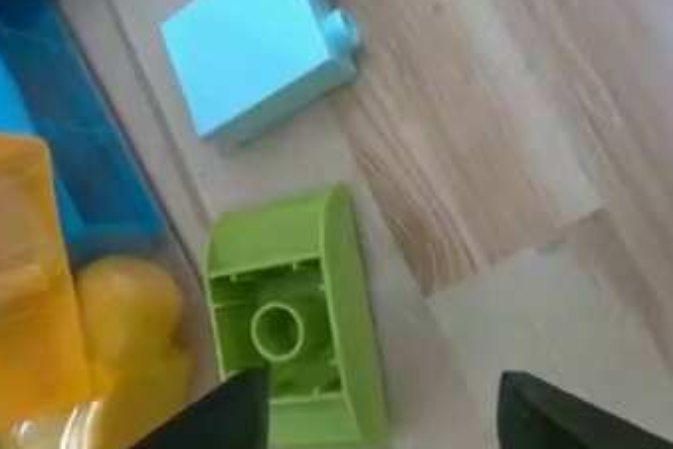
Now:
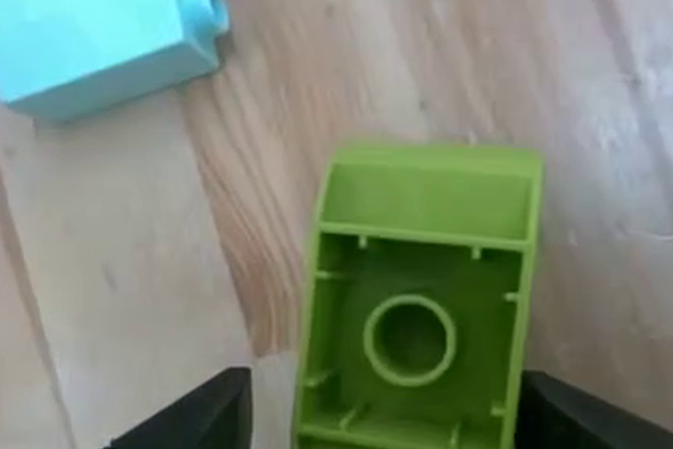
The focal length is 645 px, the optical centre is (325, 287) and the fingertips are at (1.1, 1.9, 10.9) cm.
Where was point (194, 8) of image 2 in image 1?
[333, 32]
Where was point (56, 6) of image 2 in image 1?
[228, 58]
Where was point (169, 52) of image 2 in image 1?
[319, 70]
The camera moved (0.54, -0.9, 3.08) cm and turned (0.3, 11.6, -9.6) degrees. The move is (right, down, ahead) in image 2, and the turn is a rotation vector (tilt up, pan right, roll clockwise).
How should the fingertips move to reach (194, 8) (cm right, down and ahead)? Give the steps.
Same point in image 1: (333, 32)
Lens distortion: small
Without the rotation = (333, 32) rotated by (-0.3, -11.6, 9.6) degrees = (245, 27)
Shift in x = 245 − 194 = 51 px
Pixels from centre = 245 − 325 = -80 px
Depth = (focal length × move right − pixels from centre × move ahead) ÷ shift = (645 × 0.54 − (-80) × 3.08) ÷ 51 = (348.3 − (-246.4)) ÷ 51 = 594.7 ÷ 51 = 11.7 cm
Right of the camera = (x − centre x) × depth ÷ focal length = (194 − 325) × 11.7 ÷ 645 = -2.4 cm
Down from the camera = (y − centre y) × depth ÷ focal length = (8 − 287) × 11.7 ÷ 645 = -5.1 cm
From the fingertips = (right, down, depth) − fingertips = (-2.4, -5.1, 11.7) − (1.1, 1.9, 10.9) = (-3.5, -7.0, 0.8) cm
Would the fingertips close on that exact spot? no
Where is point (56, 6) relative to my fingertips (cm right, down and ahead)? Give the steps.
Same point in image 1: (228, 58)
Lens distortion: small
Without the rotation = (228, 58) rotated by (-0.3, -11.6, 9.6) degrees = (132, 26)
Shift in x = 132 − 56 = 76 px
Pixels from centre = 132 − 325 = -193 px
Depth = (focal length × move right − pixels from centre × move ahead) ÷ shift = (645 × 0.54 − (-193) × 3.08) ÷ 76 = (348.3 − (-594.44)) ÷ 76 = 942.74 ÷ 76 = 12.4 cm
Right of the camera = (x − centre x) × depth ÷ focal length = (56 − 325) × 12.4 ÷ 645 = -5.2 cm
Down from the camera = (y − centre y) × depth ÷ focal length = (6 − 287) × 12.4 ÷ 645 = -5.4 cm
From the fingertips = (right, down, depth) − fingertips = (-5.2, -5.4, 12.4) − (1.1, 1.9, 10.9) = (-6.3, -7.3, 1.5) cm
Would the fingertips close on that exact spot? no
